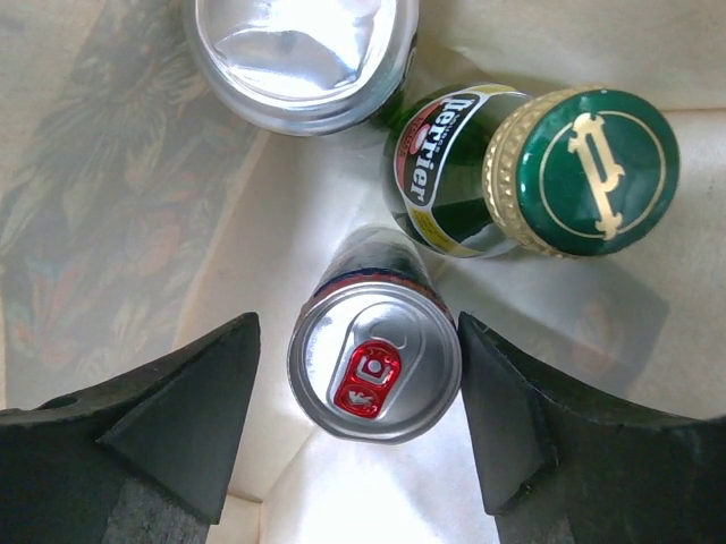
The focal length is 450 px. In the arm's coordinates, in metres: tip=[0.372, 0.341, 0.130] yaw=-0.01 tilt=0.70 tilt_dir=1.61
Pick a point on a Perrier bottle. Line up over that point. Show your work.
Perrier bottle: pixel (563, 172)
Going straight down, the gripper lands at: (355, 324)
Offset right in the image ≈ 0.039 m
Offset up in the image ≈ 0.047 m
Image right, in the arm's axes = (cos(yaw), sin(yaw)) = (cos(-0.01), sin(-0.01)) = (1.000, -0.010)
Image up, in the arm's axes = (-sin(yaw), cos(yaw)) = (0.010, 1.000)
Move = offset right × image right + offset up × image up = 0.039 × (1.000, -0.010) + 0.047 × (0.010, 1.000) = (0.039, 0.047) m
Target = tip + move = (0.372, 0.341) + (0.039, 0.047) = (0.411, 0.388) m
Distance to move = √(0.039² + 0.047²) = 0.061 m
Already lined up (within 0.02 m)? 0.061 ≥ 0.02, so no
